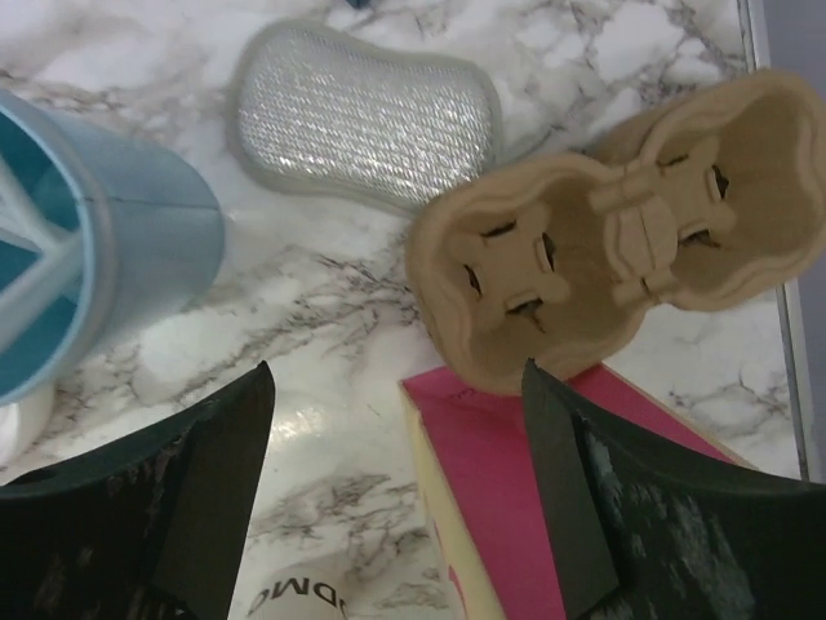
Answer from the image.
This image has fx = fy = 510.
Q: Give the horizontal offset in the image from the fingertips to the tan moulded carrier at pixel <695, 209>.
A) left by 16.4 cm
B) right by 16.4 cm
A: B
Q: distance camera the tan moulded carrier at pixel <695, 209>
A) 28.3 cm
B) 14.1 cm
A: A
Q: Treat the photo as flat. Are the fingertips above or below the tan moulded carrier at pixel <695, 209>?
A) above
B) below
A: B
